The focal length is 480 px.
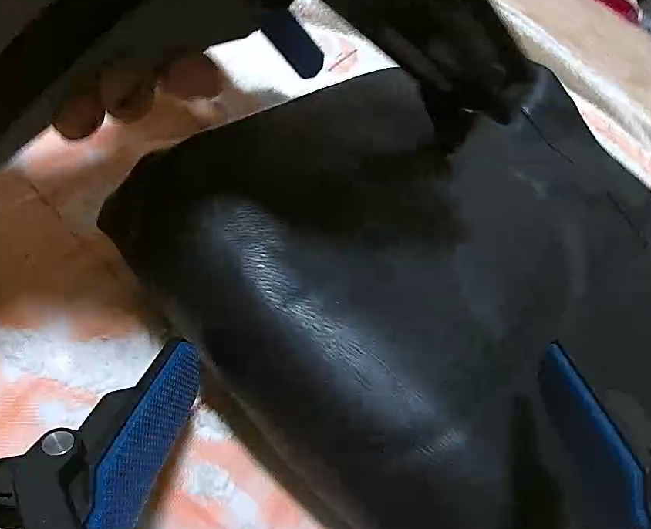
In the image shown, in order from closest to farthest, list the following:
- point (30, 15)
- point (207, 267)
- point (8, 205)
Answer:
point (30, 15)
point (207, 267)
point (8, 205)

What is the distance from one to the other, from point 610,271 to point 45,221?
0.229 m

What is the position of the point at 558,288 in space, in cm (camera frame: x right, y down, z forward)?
(8.5, 1.0, 15.9)

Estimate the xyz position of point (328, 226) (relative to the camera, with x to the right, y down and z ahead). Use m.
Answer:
(0.001, -0.012, 0.143)

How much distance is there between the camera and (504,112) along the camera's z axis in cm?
12.4

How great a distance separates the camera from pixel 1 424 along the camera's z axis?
0.379 ft

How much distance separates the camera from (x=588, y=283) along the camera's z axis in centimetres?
16.6

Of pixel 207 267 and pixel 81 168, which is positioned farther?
pixel 81 168

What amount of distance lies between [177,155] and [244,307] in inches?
2.21

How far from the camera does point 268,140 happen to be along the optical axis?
0.515 feet

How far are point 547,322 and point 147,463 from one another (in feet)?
0.424

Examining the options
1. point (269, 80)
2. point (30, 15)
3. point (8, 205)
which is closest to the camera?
point (30, 15)

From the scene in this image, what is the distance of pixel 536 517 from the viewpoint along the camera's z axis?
0.105 metres

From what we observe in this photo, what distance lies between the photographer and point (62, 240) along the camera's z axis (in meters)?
0.158

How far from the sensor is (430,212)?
0.523 feet

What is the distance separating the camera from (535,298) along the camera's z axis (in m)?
0.152

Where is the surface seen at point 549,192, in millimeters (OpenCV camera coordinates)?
(97, -30, 187)

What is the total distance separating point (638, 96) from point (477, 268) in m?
0.630

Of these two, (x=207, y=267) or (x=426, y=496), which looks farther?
(x=207, y=267)

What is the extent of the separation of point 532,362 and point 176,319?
110mm

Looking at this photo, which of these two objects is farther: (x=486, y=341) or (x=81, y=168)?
(x=81, y=168)

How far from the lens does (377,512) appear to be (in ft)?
0.363

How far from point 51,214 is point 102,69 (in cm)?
8.2
